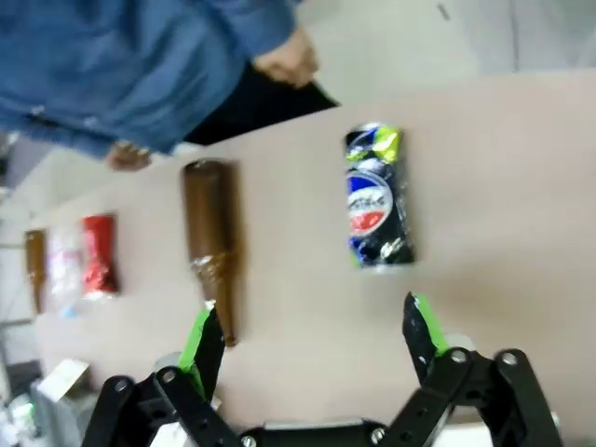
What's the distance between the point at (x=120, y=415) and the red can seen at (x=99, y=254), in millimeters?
421 mm
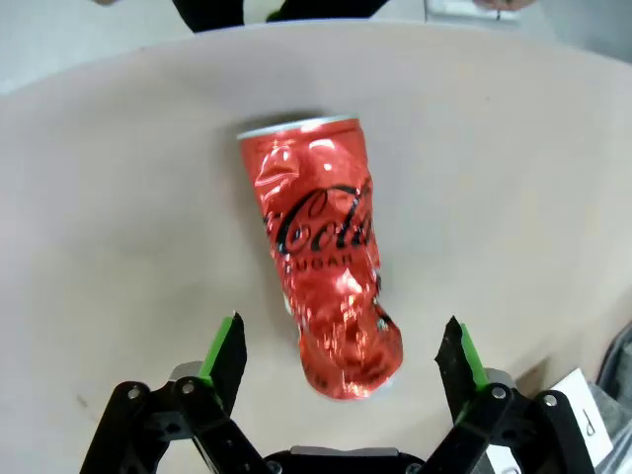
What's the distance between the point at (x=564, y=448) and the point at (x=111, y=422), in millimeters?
120 mm
